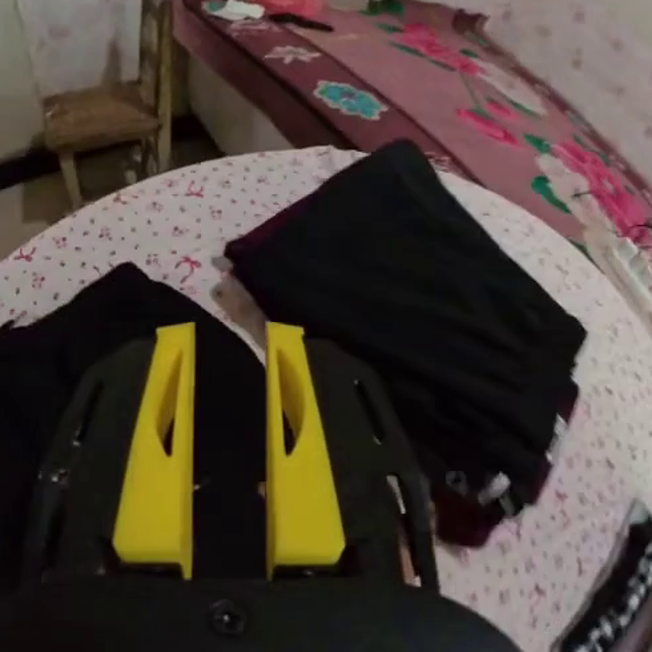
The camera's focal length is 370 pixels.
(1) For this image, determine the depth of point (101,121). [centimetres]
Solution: Approximately 93.5 cm.
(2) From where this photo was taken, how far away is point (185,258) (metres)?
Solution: Approximately 0.333 m.
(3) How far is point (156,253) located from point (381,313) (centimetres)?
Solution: Approximately 21.5 cm.
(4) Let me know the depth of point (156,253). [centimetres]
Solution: Approximately 32.6 cm.
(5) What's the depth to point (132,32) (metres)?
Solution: Approximately 0.988 m.
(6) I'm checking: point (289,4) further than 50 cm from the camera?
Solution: Yes.
